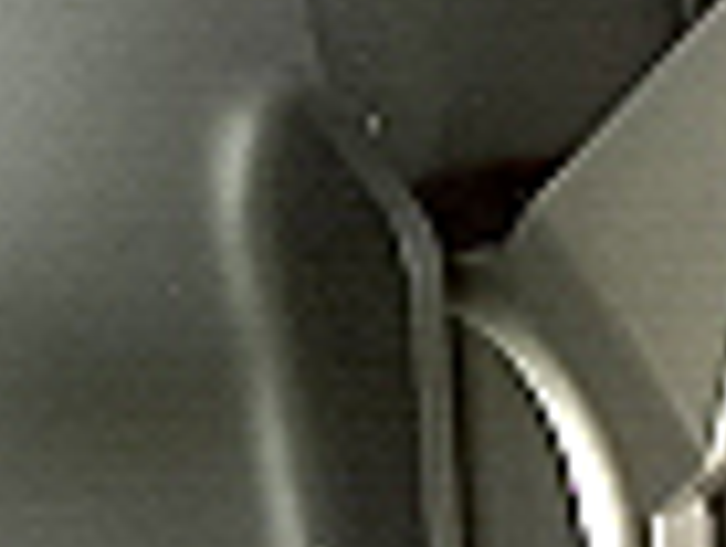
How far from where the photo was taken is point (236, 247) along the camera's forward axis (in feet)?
0.839

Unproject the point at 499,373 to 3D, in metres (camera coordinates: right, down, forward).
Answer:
(0.034, 0.025, 0.238)

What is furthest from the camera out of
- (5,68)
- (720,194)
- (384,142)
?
(384,142)

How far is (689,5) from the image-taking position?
38.4 cm

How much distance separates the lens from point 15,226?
0.233 m

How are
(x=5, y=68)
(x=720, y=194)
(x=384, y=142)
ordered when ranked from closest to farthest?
(x=720, y=194) → (x=5, y=68) → (x=384, y=142)

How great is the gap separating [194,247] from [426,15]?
128 mm

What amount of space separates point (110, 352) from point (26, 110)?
64mm

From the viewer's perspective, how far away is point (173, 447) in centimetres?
25.2

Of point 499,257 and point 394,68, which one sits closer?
point 499,257

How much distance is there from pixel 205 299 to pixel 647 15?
8.83 inches

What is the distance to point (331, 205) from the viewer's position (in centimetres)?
24.9

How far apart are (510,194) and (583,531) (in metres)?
0.150

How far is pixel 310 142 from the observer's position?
253mm

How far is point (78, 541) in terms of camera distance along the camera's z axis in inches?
9.49

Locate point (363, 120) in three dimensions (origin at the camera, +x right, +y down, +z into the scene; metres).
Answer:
(0.000, -0.050, 0.311)

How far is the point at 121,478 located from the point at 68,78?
10.4 centimetres

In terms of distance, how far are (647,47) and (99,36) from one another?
22.5 cm

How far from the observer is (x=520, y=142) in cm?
34.4

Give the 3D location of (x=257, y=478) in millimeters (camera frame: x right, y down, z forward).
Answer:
(-29, 57, 262)

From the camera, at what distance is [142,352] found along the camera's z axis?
0.247m

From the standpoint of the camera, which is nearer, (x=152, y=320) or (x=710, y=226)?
(x=710, y=226)

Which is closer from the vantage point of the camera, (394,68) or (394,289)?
(394,289)
